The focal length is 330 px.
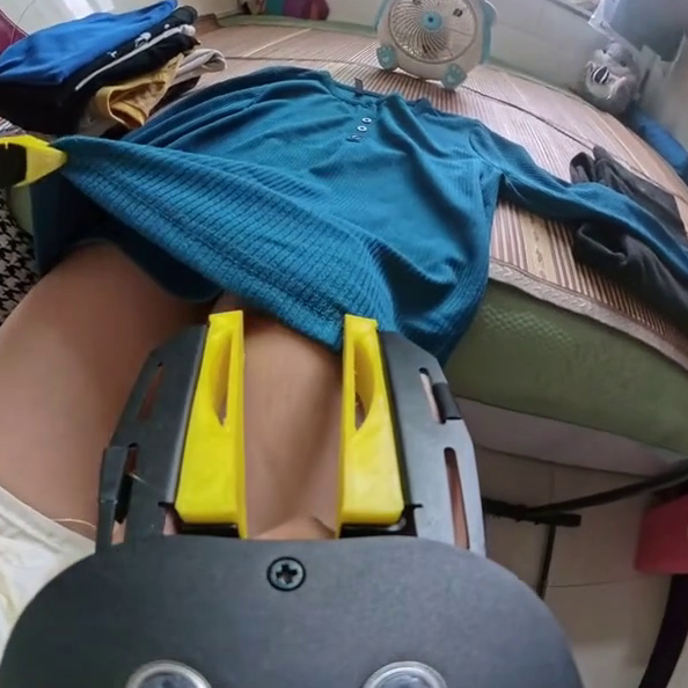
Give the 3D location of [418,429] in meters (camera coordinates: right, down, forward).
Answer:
(0.019, 0.021, 0.079)

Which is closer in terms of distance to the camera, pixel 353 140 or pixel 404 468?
pixel 404 468

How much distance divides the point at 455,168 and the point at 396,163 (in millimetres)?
75

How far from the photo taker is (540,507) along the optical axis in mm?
539

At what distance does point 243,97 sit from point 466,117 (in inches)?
14.55

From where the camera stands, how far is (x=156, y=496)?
57mm

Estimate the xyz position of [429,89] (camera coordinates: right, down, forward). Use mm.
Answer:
(205, -546, 575)

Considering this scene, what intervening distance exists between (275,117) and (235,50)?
62.0 centimetres

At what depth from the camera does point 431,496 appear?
0.07 meters

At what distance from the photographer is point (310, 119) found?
0.41 meters

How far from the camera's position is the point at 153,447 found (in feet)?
0.22

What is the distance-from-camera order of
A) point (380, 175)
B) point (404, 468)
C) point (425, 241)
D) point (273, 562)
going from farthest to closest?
1. point (380, 175)
2. point (425, 241)
3. point (404, 468)
4. point (273, 562)

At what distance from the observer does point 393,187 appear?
0.34 meters

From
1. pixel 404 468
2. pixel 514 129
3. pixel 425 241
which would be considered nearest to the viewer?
pixel 404 468

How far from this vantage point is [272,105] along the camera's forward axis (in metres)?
0.40

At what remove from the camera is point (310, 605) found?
4.3 centimetres

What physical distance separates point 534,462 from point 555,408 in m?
0.44

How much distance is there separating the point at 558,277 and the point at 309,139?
1.137ft

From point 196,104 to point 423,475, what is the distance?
21.16 inches

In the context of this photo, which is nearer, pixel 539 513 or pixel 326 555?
pixel 326 555

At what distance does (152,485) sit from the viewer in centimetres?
5.9

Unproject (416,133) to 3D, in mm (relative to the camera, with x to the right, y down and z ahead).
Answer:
(109, -289, 396)

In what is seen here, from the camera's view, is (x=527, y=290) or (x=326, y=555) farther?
(x=527, y=290)
